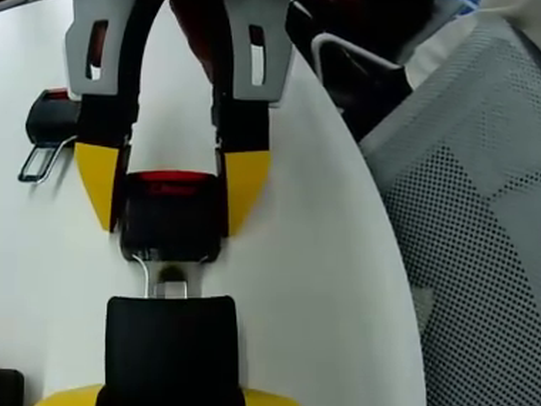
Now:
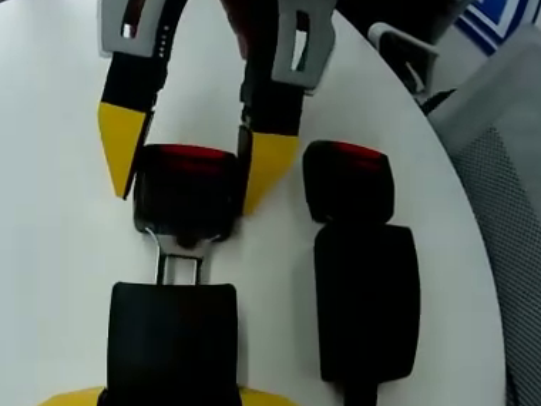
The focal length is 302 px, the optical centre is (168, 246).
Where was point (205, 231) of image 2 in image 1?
moved
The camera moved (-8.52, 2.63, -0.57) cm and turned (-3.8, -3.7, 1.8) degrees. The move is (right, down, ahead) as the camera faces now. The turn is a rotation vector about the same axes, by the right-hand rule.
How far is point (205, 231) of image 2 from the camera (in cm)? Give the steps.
In image 1: it moved, so can't triangulate
Depth ≈ 13.9 cm
